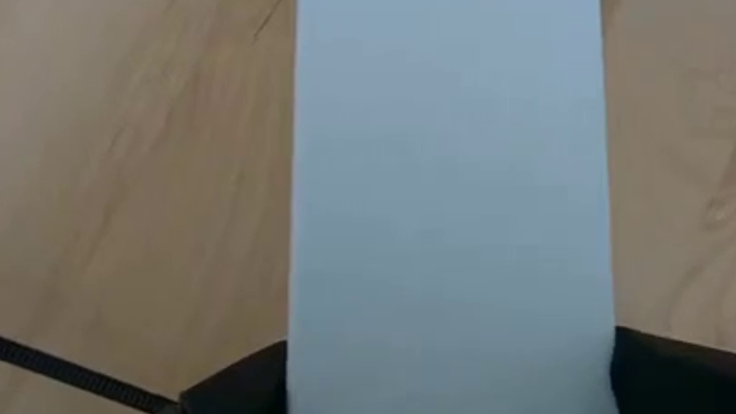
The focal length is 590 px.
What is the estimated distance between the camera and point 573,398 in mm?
86

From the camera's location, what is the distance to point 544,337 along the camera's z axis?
3.44 inches

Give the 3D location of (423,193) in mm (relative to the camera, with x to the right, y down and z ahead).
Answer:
(9, -2, 90)

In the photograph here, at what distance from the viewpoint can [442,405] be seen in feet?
0.277

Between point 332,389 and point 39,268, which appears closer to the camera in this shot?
point 332,389

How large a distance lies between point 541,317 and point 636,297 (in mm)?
52

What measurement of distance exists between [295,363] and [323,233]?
19mm

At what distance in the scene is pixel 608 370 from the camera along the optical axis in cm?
8.8

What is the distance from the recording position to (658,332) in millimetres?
126

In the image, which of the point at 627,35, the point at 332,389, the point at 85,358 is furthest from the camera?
the point at 627,35

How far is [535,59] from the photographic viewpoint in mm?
95

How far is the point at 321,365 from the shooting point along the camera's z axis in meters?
0.084

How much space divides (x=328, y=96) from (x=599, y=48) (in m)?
0.045

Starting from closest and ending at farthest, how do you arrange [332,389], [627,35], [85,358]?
[332,389] → [85,358] → [627,35]

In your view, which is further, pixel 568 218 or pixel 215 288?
pixel 215 288

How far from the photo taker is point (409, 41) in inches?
3.72

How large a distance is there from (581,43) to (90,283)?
104mm

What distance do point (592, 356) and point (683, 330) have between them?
53 mm

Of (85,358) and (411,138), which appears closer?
(411,138)

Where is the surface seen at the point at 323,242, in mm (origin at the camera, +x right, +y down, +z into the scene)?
(-7, 5, 88)

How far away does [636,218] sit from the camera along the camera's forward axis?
0.131 m

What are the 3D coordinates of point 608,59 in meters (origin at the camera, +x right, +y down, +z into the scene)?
(0.056, -0.034, 0.139)

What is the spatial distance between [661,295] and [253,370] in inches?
3.64
